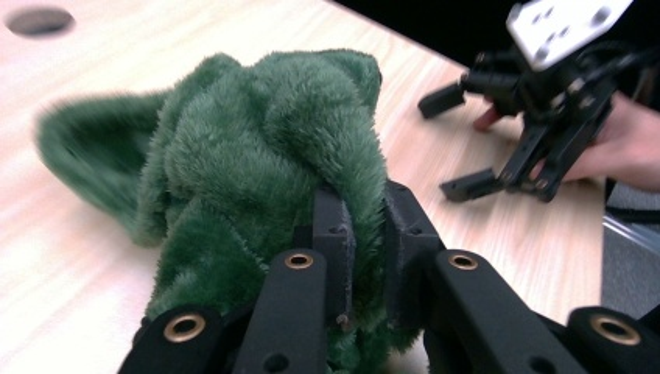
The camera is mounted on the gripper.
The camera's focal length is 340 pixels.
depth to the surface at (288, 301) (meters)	0.059
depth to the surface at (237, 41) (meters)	0.339
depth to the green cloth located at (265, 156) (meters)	0.098
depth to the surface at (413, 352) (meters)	0.201
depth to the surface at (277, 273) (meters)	0.067
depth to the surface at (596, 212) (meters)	0.301
